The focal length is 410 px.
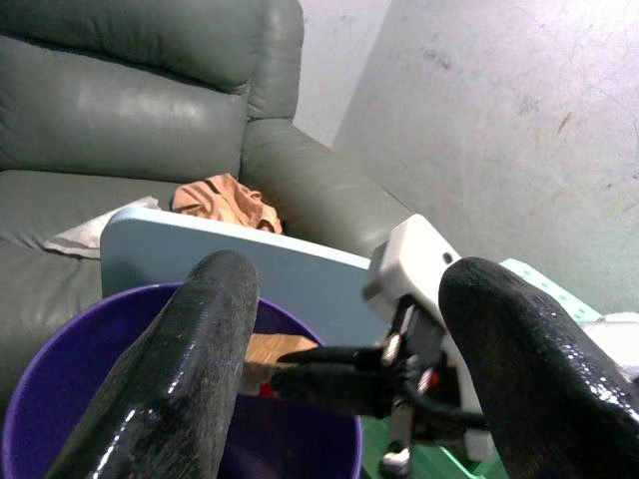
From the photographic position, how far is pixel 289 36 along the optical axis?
1088 millimetres

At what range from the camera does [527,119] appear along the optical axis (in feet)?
3.230

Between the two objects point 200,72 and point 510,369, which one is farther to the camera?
point 200,72

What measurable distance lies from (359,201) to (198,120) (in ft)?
1.402

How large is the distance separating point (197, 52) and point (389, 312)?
920mm

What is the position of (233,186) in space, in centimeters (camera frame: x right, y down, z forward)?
(-20.5, -11.9, 92.5)

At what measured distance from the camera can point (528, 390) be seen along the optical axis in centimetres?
6.8

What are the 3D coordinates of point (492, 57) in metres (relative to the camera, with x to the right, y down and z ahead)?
(0.449, -0.479, 1.068)

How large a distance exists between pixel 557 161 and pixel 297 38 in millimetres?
741

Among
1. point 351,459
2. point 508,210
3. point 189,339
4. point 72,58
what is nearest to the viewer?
point 189,339

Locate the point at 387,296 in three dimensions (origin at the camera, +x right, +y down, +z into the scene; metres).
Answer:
(0.027, 0.024, 0.169)

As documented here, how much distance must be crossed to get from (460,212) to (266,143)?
56.0 centimetres

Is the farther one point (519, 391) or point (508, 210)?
point (508, 210)

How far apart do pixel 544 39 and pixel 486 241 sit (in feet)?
1.655

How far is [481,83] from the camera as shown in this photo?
1.088m

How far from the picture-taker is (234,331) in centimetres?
7.9

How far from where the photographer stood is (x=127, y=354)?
64 mm

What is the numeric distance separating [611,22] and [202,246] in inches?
38.09

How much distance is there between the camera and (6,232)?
2.093ft

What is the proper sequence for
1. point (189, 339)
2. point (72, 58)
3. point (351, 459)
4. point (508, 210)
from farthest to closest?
point (508, 210) → point (72, 58) → point (351, 459) → point (189, 339)

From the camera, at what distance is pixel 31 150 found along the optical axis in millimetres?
840

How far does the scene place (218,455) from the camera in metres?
0.073

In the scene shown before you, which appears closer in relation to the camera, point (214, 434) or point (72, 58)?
point (214, 434)
